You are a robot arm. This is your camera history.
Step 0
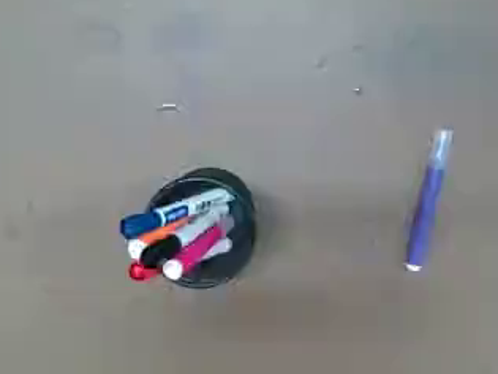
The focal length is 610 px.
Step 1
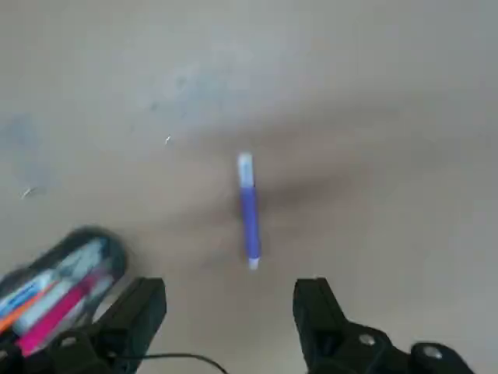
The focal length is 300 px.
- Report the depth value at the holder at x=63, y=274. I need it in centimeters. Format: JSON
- {"answer_cm": 30.7}
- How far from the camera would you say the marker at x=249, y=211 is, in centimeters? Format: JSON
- {"answer_cm": 35.0}
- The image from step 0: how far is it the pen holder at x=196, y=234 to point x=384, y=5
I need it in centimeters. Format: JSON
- {"answer_cm": 26.2}
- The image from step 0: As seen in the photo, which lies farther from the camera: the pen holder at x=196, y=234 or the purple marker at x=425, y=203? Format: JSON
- {"answer": "purple marker"}
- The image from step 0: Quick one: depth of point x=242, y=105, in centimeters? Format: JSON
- {"answer_cm": 56.1}
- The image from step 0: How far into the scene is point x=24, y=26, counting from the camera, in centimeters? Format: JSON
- {"answer_cm": 56.0}
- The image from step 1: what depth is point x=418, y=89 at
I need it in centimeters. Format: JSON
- {"answer_cm": 31.5}
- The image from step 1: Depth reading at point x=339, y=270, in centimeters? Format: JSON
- {"answer_cm": 37.6}
